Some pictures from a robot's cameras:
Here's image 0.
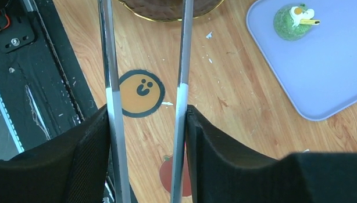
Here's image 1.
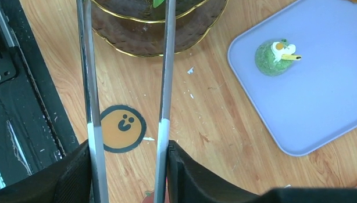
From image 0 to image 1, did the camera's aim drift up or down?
up
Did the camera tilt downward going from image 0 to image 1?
no
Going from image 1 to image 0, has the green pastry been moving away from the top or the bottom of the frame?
the bottom
